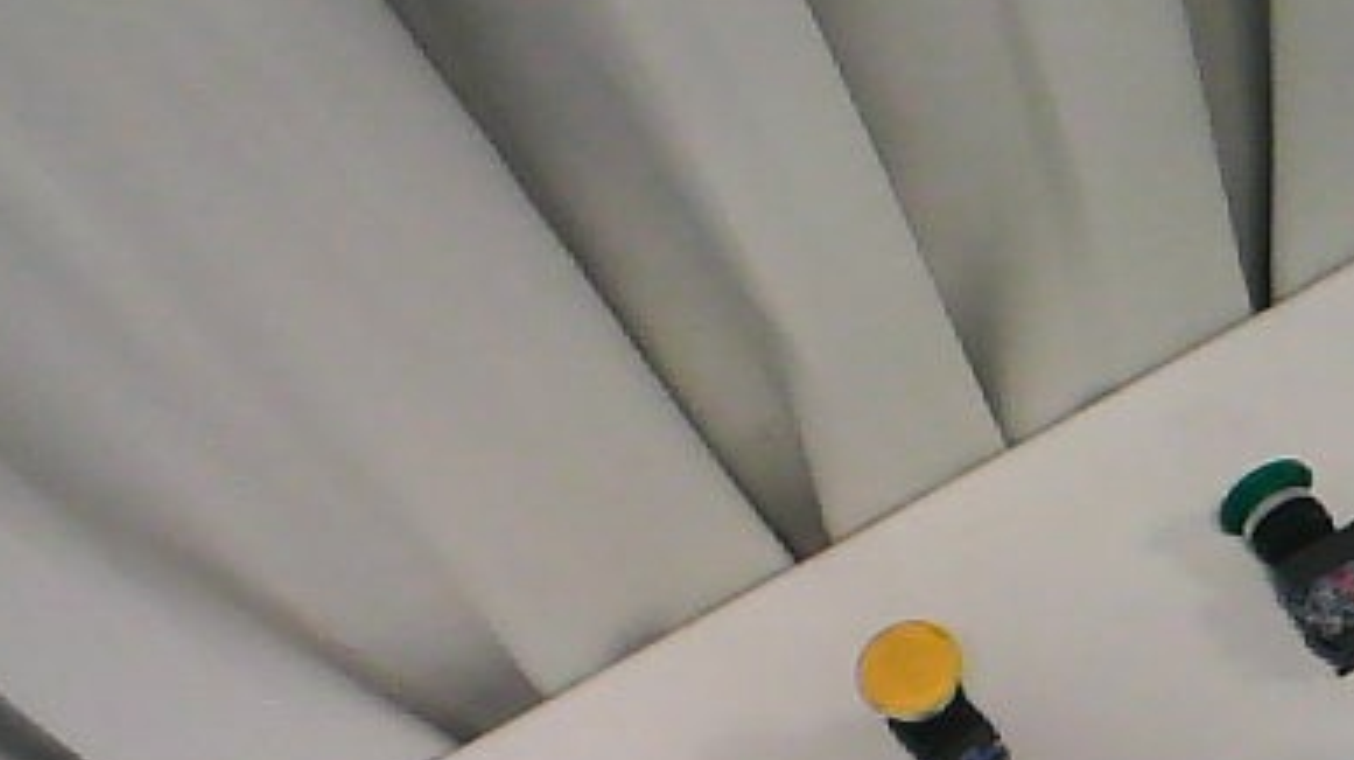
[INFO] grip width for the yellow cap located at <907, 670>: 1.4 in.
